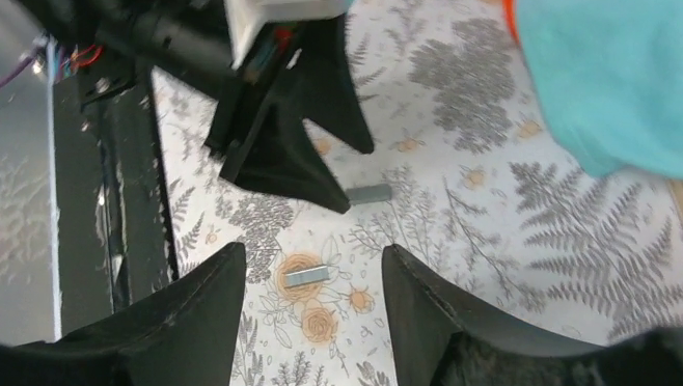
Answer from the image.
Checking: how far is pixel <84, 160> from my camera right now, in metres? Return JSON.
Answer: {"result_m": 0.455}
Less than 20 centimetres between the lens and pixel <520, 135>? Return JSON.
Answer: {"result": false}
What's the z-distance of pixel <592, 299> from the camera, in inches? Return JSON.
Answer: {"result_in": 12.5}
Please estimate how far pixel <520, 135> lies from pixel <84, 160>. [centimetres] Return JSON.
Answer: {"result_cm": 42.2}
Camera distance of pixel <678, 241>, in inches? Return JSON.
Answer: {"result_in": 12.5}
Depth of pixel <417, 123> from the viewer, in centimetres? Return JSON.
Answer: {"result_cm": 38.9}
